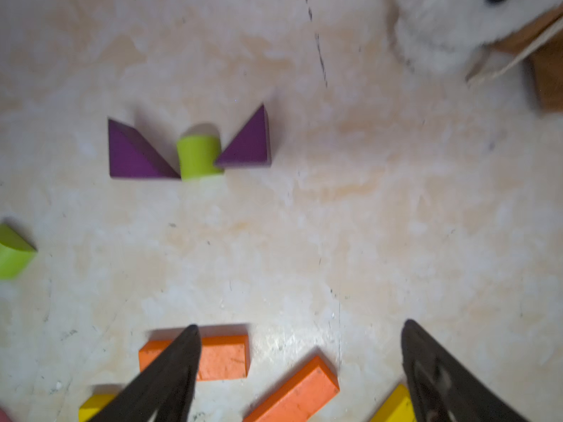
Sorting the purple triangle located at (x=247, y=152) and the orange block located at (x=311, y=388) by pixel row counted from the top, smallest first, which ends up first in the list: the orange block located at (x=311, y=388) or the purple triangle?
the purple triangle
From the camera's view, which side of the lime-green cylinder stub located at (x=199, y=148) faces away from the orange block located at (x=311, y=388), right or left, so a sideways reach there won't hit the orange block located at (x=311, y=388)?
left
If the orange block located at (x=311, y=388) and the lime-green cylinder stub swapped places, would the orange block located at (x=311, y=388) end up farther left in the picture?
yes
